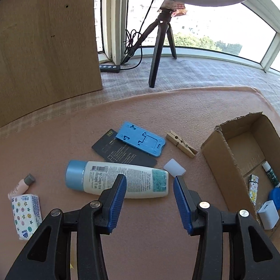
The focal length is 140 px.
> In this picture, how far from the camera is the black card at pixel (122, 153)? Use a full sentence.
Relative to the camera, the black card at pixel (122, 153) sits at a depth of 21.3 centimeters.
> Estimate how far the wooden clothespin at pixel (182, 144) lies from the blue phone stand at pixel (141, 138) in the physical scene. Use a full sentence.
A string stretched from the blue phone stand at pixel (141, 138) to the wooden clothespin at pixel (182, 144) would measure 6.6 centimeters.
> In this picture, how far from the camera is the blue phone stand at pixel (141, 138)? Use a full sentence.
The range from the camera to the blue phone stand at pixel (141, 138) is 22.3 centimeters.
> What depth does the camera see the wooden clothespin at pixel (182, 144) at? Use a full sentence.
In this image, the depth of the wooden clothespin at pixel (182, 144) is roughly 22.0 centimeters.
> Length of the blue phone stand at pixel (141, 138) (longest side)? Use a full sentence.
The real-world length of the blue phone stand at pixel (141, 138) comes to approximately 7.8 centimeters.
